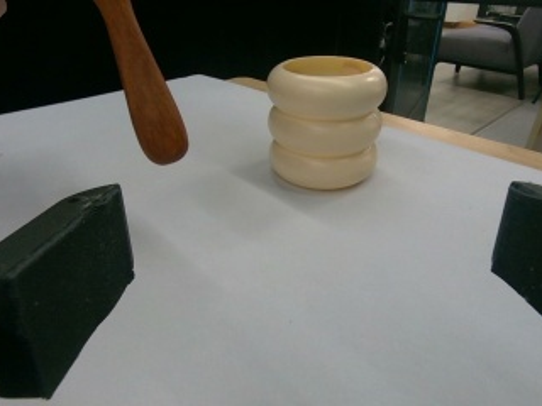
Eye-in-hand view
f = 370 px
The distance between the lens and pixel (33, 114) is 53 centimeters.
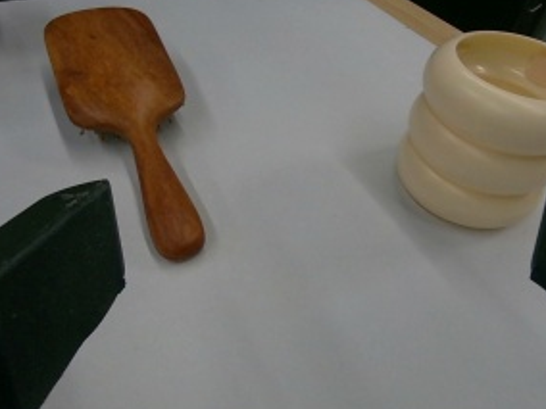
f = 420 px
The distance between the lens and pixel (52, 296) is 7 centimeters.
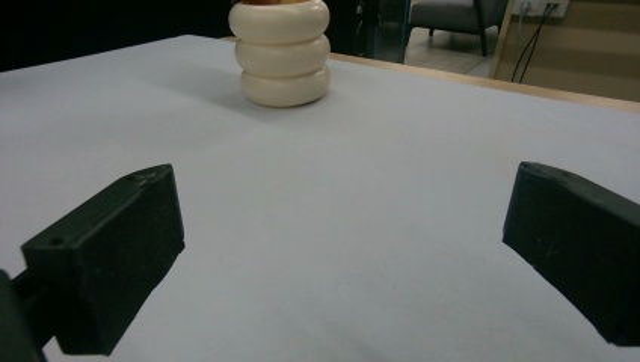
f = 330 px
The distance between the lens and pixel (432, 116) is 32 centimeters.
